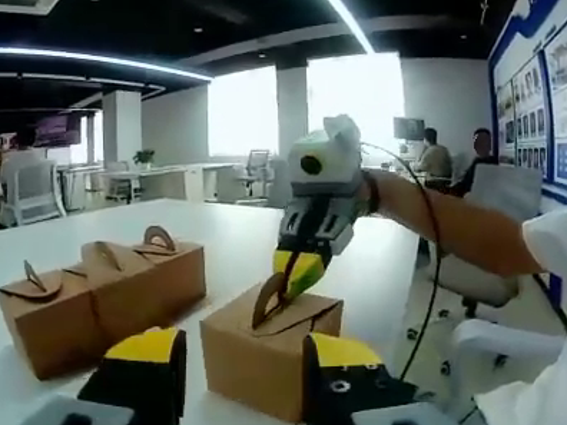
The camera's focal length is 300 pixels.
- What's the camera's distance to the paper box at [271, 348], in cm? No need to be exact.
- 21 centimeters.
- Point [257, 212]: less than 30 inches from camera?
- No.
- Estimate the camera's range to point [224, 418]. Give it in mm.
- 217 millimeters.
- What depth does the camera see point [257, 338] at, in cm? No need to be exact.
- 22 centimeters.
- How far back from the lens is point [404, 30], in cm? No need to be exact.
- 364 centimeters.
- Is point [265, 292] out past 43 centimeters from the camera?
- No.
